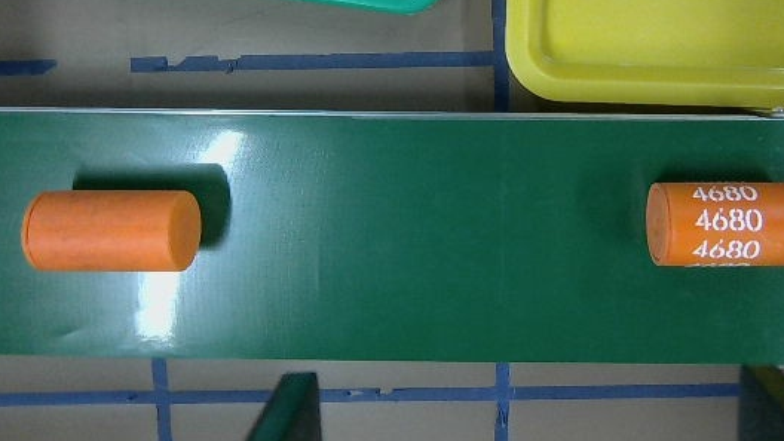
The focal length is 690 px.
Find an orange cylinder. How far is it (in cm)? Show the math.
Pixel: (700, 223)
Endpoints: (731, 183), (731, 265)
Size in pixels = 265 - 183 = 82 px
Actual size ≈ 4.5 cm
Depth = focal length · actual size / size in pixels = 690 · 4.5 / 82 = 37.9 cm
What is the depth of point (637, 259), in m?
0.407
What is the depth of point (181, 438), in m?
0.499
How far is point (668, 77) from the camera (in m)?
0.444
